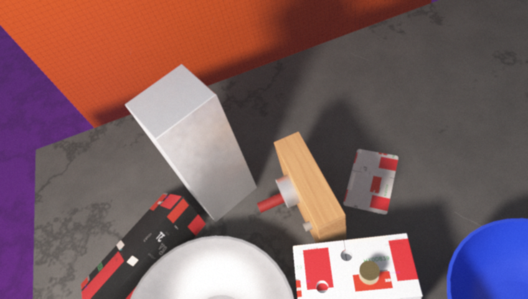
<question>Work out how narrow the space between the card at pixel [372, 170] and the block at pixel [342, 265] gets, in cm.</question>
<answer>5</answer>
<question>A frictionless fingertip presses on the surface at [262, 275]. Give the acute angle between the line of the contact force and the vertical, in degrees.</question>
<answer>46</answer>
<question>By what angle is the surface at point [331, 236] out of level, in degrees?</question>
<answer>90</answer>
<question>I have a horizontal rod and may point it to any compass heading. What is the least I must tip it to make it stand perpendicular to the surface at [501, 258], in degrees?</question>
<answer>48</answer>
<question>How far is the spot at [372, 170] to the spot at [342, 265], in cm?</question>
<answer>17</answer>
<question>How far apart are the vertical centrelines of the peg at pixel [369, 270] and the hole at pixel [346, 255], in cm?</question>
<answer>3</answer>
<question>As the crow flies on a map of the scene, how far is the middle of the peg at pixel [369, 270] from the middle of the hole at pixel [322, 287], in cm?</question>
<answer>5</answer>
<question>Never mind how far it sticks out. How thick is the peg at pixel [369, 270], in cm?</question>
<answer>2</answer>
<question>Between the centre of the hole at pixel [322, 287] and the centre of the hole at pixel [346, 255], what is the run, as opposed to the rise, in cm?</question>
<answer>4</answer>
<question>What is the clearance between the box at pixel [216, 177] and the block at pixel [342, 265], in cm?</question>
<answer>12</answer>
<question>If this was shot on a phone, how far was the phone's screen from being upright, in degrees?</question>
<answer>56</answer>
